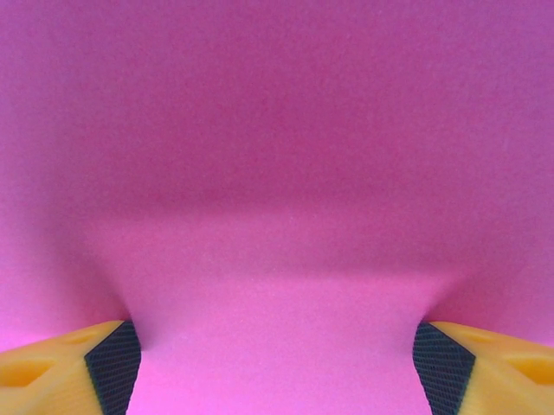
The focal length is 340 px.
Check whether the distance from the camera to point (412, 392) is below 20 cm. yes
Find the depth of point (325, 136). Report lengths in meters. Point (325, 136) sits about 0.064 m away.
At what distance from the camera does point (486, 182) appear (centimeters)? About 6.8 cm.
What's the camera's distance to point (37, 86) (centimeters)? Roughly 6.1 cm.
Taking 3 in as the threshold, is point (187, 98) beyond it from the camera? no
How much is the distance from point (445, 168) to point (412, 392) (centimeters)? Roughly 7.3 cm in a straight line.
